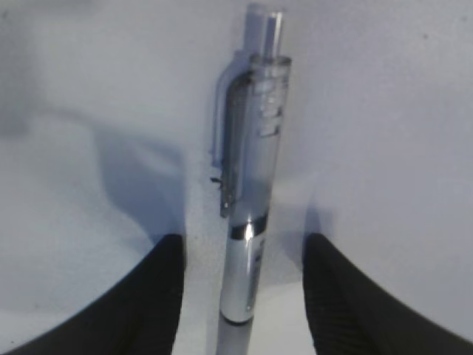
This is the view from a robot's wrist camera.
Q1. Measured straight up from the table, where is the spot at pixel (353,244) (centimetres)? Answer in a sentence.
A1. Measured up from the table, the spot at pixel (353,244) is at 0 cm.

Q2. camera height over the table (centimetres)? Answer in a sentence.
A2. The camera is 10 cm above the table.

